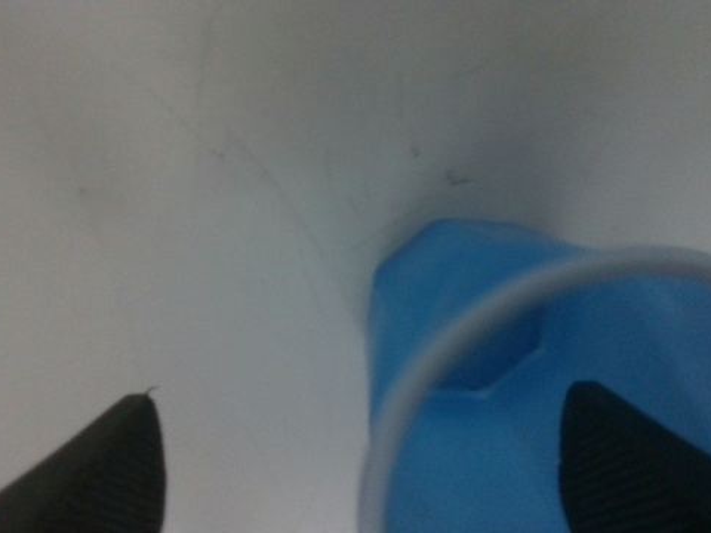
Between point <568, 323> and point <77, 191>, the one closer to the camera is point <77, 191>.
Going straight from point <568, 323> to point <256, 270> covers 84 millimetres.
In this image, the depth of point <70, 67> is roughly 144 millimetres.
